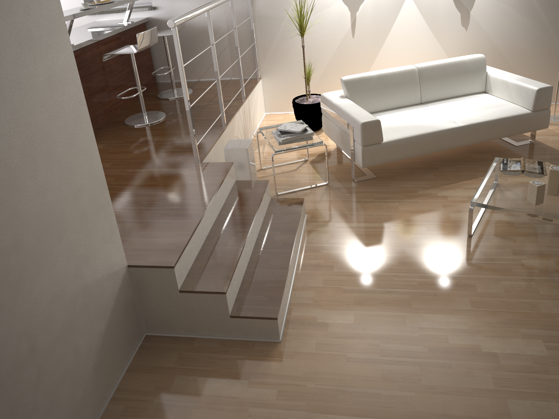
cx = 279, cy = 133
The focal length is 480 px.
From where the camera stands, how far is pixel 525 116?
4045mm

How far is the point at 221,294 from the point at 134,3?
12.4 feet

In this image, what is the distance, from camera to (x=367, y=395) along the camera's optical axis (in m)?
2.13

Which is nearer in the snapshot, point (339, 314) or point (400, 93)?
point (339, 314)

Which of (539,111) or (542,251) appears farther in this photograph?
(539,111)

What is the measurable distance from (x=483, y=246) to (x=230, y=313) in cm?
166

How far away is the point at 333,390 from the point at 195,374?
67 centimetres

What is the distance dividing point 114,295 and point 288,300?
96 cm

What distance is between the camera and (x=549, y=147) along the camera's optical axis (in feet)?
13.9

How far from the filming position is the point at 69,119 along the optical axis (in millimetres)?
1997

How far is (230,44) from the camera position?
18.2 ft

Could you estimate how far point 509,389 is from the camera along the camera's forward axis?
6.86 ft

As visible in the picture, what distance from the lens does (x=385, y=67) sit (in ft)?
17.6

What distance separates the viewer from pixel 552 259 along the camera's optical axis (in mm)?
2850

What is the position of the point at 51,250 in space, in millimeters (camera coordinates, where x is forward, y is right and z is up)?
(1862, -888, -458)

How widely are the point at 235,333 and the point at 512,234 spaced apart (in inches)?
74.6

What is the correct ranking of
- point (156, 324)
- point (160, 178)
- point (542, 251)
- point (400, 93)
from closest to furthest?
point (156, 324) → point (542, 251) → point (160, 178) → point (400, 93)

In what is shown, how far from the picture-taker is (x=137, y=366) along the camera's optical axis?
240 cm

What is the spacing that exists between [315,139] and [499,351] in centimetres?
203

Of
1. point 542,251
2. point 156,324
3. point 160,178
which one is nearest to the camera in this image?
point 156,324

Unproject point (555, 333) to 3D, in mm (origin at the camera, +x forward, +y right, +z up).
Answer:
(2351, 1357, -984)

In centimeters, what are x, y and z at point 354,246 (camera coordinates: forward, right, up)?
(315, 49, -75)
